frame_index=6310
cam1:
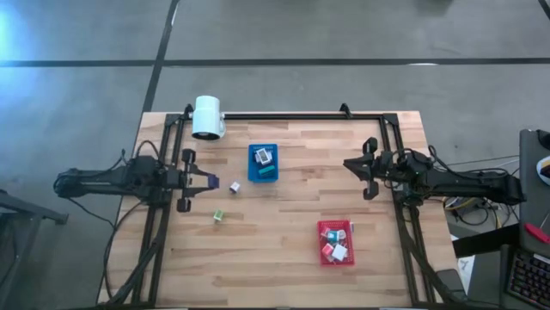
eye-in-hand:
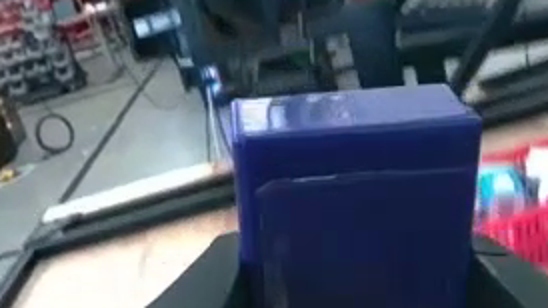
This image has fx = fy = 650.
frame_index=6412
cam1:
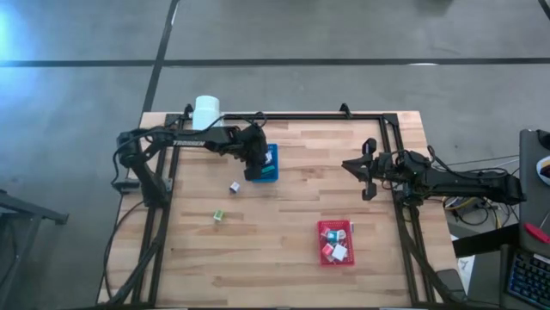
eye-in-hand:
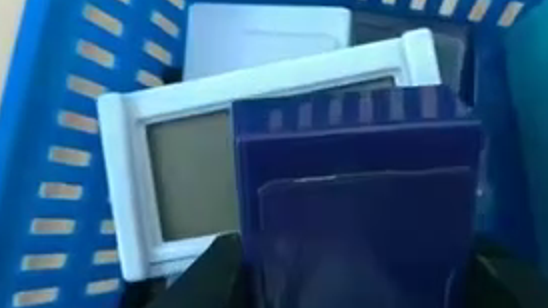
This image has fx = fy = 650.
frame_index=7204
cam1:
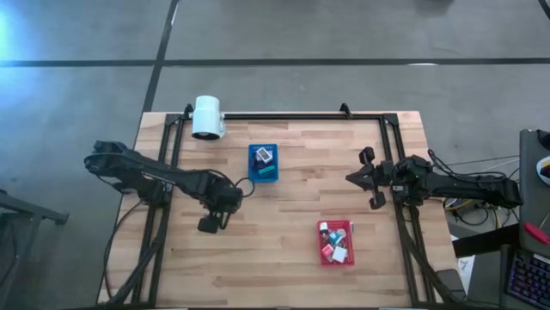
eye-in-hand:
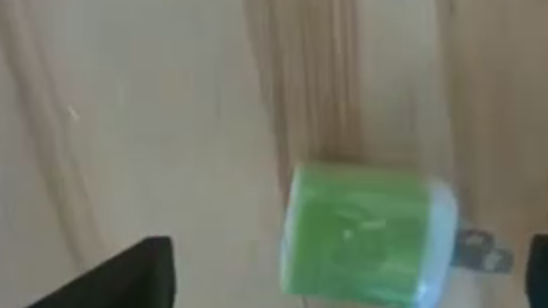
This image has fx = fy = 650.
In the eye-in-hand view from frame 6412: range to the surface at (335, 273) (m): 0.092
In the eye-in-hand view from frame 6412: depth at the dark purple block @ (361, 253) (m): 0.091
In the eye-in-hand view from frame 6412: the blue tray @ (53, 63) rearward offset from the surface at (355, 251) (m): 0.027
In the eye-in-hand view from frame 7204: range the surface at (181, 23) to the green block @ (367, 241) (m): 0.068
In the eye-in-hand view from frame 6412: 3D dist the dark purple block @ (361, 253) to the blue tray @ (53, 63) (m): 0.066
